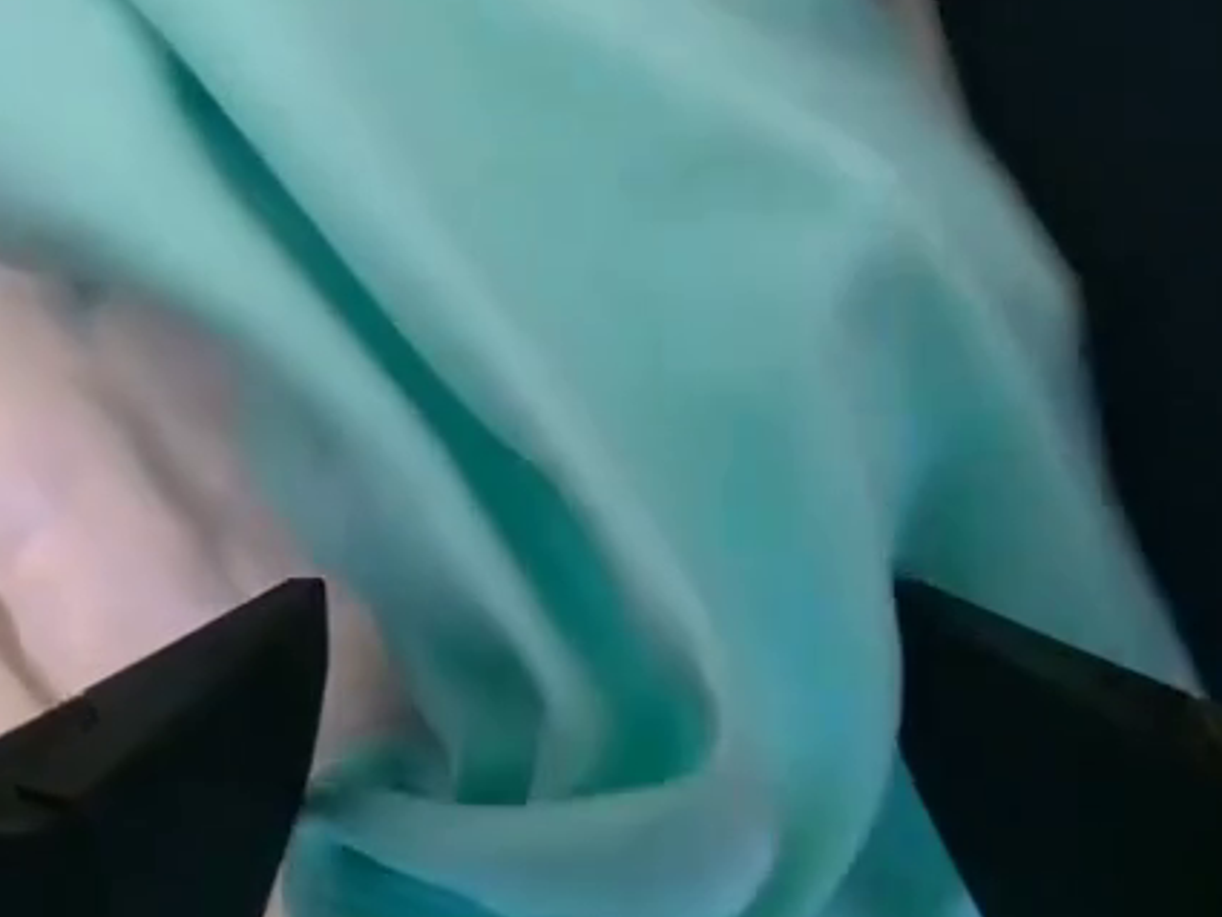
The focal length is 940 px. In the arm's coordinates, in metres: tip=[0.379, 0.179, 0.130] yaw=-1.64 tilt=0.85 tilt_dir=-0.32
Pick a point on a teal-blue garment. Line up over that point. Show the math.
Teal-blue garment: pixel (605, 257)
Spot straight below the gripper: (617, 633)
Error right in the image ≈ -0.013 m
Error up in the image ≈ 0.026 m
Image right, in the arm's axes = (cos(yaw), sin(yaw)) = (cos(-1.64), sin(-1.64)) = (-0.069, -0.998)
Image up, in the arm's axes = (-sin(yaw), cos(yaw)) = (0.998, -0.069)
Move = error right × image right + error up × image up = -0.013 × (-0.069, -0.998) + 0.026 × (0.998, -0.069) = (0.027, 0.011) m
New position = tip + move = (0.379, 0.179) + (0.027, 0.011) = (0.406, 0.190) m
Length of the move = √(0.027² + 0.011²) = 0.029 m
Lined up to begin with (within 0.02 m)? 0.029 ≥ 0.02, so no
